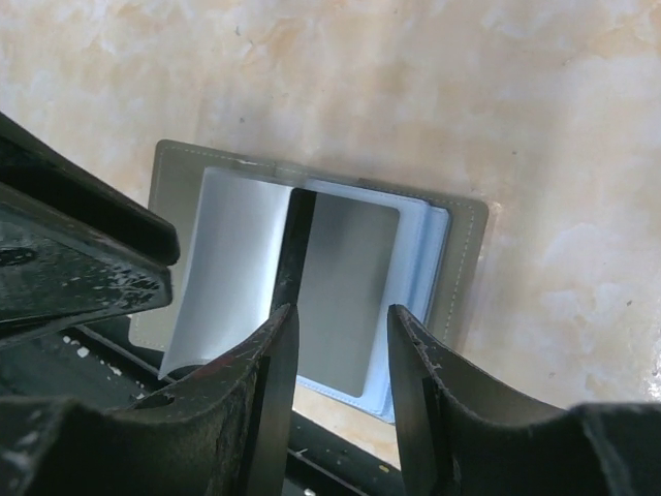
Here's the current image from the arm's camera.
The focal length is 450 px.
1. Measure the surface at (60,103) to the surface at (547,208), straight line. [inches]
12 in
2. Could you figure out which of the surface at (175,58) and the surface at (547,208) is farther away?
the surface at (175,58)
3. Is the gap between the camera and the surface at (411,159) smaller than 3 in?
no
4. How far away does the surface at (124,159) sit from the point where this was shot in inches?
11 in
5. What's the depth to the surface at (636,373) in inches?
6 in
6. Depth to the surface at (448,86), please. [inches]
7 in
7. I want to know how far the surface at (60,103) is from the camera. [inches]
12 in
